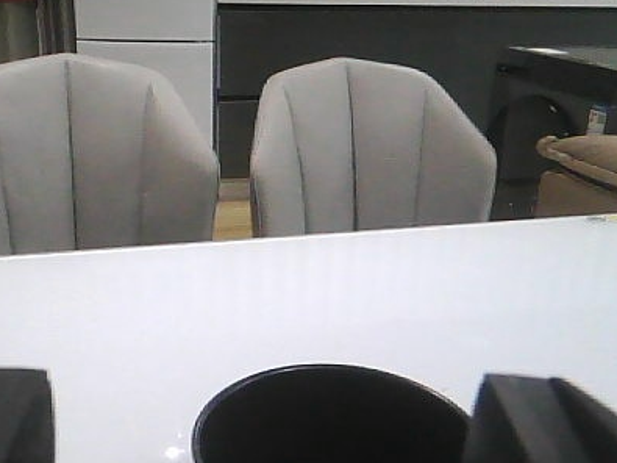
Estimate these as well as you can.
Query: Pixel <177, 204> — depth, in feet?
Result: 4.3 feet
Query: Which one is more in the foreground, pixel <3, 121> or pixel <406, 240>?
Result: pixel <406, 240>
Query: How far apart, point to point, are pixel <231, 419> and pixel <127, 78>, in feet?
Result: 3.2 feet
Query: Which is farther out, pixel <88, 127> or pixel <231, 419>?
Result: pixel <88, 127>
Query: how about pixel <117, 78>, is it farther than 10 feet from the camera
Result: no
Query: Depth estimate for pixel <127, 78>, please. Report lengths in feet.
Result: 4.4 feet
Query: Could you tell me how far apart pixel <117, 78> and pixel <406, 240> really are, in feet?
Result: 2.1 feet
